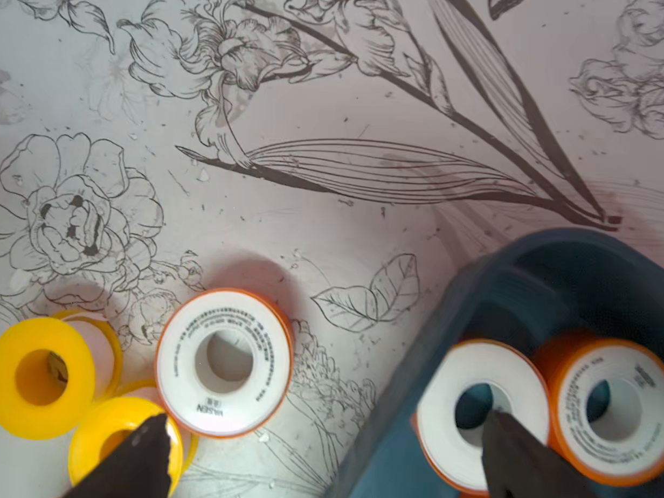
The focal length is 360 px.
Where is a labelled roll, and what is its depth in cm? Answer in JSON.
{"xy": [205, 354], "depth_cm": 20.4}
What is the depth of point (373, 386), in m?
0.215
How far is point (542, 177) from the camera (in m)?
0.226
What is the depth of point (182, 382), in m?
0.187
